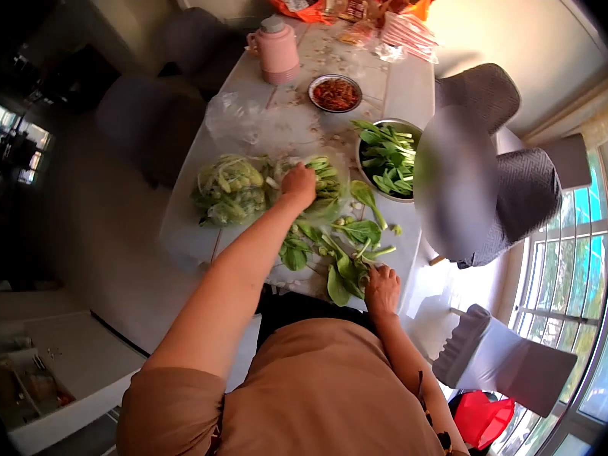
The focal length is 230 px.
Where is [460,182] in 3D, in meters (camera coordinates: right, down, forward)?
(0.814, -0.243, 1.005)

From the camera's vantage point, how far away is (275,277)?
2.056 feet

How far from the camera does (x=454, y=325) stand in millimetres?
1147

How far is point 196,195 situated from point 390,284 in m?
0.535

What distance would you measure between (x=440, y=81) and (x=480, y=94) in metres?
0.248

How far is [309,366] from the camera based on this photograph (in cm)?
30.2

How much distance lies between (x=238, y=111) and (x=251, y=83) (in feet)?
0.597

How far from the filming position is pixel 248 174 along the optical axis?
565mm

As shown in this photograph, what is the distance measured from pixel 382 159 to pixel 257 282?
0.441 meters

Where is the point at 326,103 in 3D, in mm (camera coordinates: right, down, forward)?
(70, -393, 665)

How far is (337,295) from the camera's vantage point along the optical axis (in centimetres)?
58.9

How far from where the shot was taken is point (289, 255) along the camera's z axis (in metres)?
0.626

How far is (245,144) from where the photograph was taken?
672 mm

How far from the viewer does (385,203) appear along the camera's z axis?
0.649m

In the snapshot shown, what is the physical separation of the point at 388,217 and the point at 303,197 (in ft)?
0.983

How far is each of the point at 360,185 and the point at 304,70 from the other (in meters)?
0.503

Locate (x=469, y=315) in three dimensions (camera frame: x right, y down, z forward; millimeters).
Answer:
(964, 502, 1034)

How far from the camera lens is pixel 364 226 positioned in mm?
634
